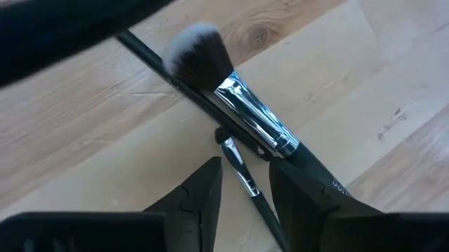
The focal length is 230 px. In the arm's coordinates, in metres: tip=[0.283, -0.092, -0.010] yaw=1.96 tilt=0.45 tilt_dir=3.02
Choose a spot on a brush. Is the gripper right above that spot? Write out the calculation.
Brush: at (223, 138)
Where the gripper would land: (246, 167)
Gap right in the image ≈ -0.011 m
Gap up in the image ≈ 0.014 m
Image right, in the arm's axes = (cos(yaw), sin(yaw)) = (cos(1.96), sin(1.96)) = (-0.379, 0.925)
Image up, in the arm's axes = (-sin(yaw), cos(yaw)) = (-0.925, -0.379)
Move = gap right · image right + gap up · image up = -0.011 · (-0.379, 0.925) + 0.014 · (-0.925, -0.379) = (-0.009, -0.015) m
Goal = tip + move = (0.283, -0.092) + (-0.009, -0.015) = (0.274, -0.107) m
Distance to move = √((-0.009)² + (-0.015)²) = 0.017 m
Lined up (within 0.02 m)? 0.017 < 0.02, so yes
